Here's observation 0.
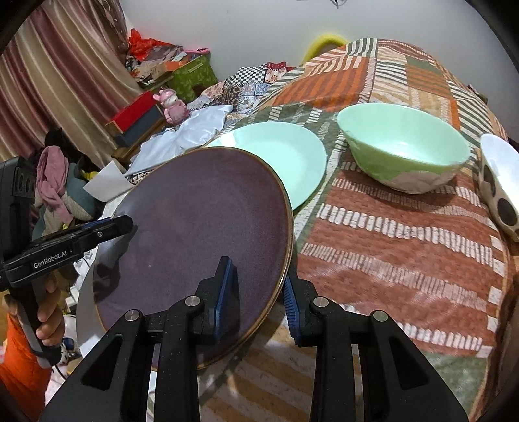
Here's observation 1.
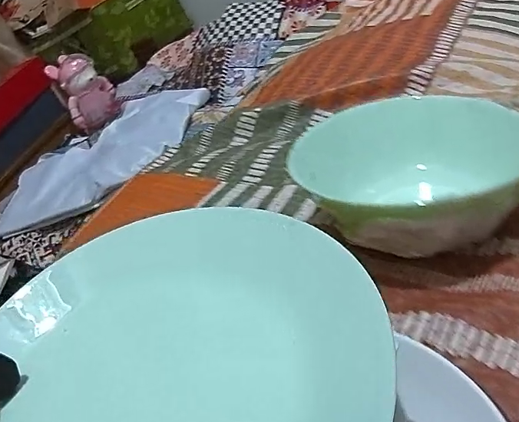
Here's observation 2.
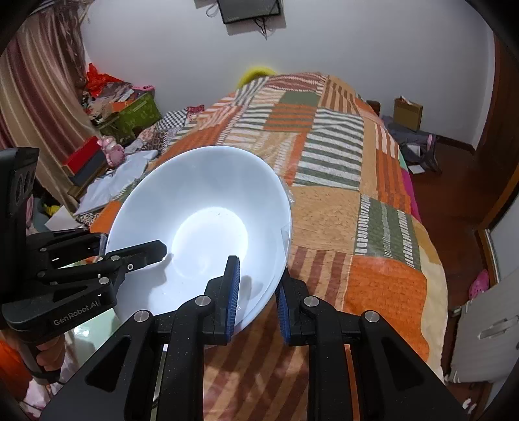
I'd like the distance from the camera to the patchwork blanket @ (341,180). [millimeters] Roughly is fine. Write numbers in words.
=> Three hundred forty-one millimetres
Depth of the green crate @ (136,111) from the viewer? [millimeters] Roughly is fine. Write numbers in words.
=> One thousand three hundred two millimetres
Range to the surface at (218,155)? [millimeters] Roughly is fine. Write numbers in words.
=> One hundred forty-eight millimetres
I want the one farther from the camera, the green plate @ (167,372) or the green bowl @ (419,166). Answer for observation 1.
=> The green bowl
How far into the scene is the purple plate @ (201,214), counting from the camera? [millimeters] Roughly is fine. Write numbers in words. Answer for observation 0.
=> One hundred fifty-nine millimetres
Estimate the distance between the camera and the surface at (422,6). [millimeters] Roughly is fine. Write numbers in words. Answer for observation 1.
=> Five hundred six millimetres
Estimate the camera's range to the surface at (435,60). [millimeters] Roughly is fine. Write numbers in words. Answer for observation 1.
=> Four hundred twenty-seven millimetres
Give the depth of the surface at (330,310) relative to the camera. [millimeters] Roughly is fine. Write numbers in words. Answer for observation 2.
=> Seventy millimetres
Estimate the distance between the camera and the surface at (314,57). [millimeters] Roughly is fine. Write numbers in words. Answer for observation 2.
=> One thousand thirty-two millimetres
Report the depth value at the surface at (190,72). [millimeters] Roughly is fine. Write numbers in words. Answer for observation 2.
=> One thousand two hundred seventy-nine millimetres
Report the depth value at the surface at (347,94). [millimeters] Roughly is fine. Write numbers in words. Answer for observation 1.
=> Four hundred thirty millimetres
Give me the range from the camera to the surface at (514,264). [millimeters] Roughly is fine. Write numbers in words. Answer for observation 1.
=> Two hundred thirteen millimetres
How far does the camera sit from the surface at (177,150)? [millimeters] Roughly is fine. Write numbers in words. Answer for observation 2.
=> Four hundred seventy-four millimetres
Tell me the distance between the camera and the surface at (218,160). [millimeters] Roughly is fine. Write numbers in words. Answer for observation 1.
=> Four hundred twelve millimetres
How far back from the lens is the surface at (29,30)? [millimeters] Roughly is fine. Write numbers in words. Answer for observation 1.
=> One thousand five hundred fifty-eight millimetres
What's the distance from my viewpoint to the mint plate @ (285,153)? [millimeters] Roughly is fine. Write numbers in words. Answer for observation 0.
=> Two hundred thirty-five millimetres
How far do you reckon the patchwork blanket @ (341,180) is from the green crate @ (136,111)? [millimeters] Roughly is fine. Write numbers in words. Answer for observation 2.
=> One thousand six hundred ninety-three millimetres
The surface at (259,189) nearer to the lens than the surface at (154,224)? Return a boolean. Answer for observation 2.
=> True
